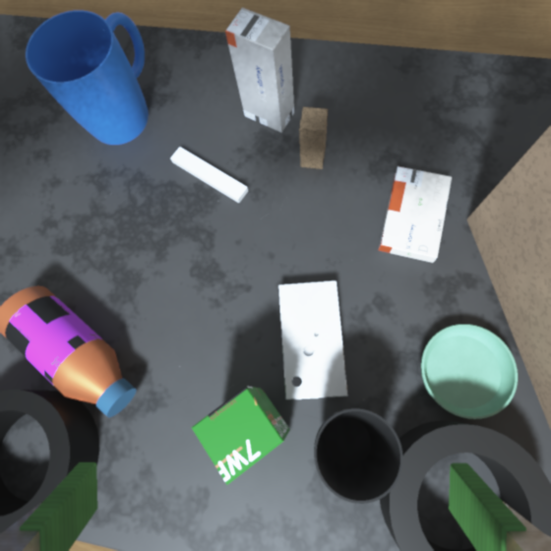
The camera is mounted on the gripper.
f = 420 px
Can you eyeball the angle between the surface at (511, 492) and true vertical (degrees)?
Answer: 0
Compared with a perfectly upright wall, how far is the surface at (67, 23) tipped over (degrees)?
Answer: 0
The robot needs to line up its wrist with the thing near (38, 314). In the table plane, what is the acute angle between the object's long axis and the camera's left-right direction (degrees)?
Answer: 39
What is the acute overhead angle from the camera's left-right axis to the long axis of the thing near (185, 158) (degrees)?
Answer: 35
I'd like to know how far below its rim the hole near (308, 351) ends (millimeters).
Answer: 5
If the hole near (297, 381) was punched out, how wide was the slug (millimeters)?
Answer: 9
